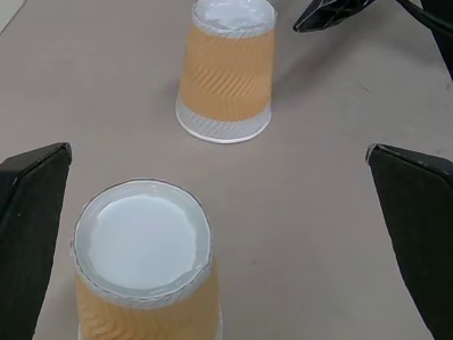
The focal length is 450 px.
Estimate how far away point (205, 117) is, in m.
0.308
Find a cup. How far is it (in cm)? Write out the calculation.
Position in the image: (224, 92)
Edges: (184, 63), (272, 69)
Span in pixels = sqrt((272 - 184)**2 + (69 - 63)**2) = 88 px
True span ~ 5.7 cm
Depth = focal length * true span / span in pixels = 450 * 5.7 / 88 = 29.1 cm
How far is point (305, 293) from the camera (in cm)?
23.3
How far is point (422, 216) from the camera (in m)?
0.082
